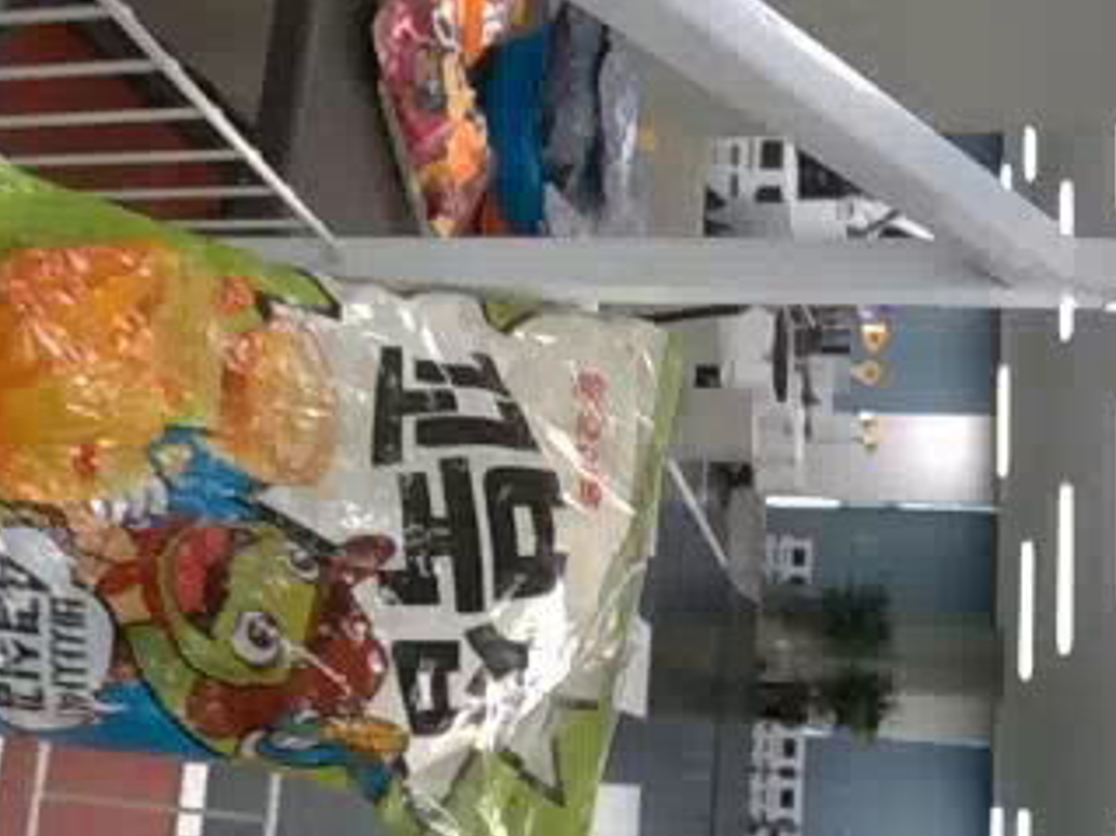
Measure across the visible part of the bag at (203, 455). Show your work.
Real span ≈ 13.2 cm
Edges: (141, 749), (246, 256)
Apparent span = √((246 − 141)² + (749 − 256)²) = 504 px
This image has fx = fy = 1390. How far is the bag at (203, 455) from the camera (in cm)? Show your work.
Distance from the camera = focal length × real span / apparent span = 1390 × 13.2 / 504 = 36.4 cm
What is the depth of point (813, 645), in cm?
847.8
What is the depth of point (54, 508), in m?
0.335
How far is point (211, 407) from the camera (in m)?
0.350
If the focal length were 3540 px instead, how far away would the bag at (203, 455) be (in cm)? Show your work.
Distance from the camera = focal length × real span / apparent span = 3540 × 13.2 / 504 = 92.7 cm
